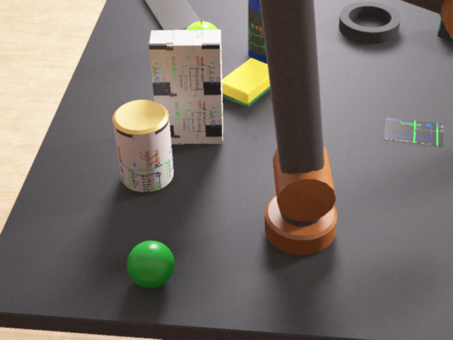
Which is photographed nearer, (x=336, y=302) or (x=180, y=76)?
(x=336, y=302)

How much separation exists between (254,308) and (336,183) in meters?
0.25

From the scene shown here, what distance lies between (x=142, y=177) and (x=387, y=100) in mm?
425

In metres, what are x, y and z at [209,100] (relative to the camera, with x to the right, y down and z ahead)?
(-0.024, -0.098, 1.049)

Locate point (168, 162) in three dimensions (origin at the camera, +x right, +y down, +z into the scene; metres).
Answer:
(-0.080, -0.010, 1.011)

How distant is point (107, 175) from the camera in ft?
3.46

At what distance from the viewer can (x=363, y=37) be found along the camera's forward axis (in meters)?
1.29

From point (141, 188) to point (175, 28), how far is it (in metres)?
0.43

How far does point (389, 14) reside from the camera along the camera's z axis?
4.374 ft

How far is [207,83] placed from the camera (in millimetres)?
1029

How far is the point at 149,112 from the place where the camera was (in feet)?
3.21

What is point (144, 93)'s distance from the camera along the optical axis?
120.2 cm

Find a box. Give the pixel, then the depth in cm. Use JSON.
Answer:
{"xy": [189, 83], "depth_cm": 103.0}

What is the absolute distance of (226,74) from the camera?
4.066ft

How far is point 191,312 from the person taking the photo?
34.26 inches

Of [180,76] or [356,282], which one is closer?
[356,282]

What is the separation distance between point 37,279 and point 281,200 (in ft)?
1.03
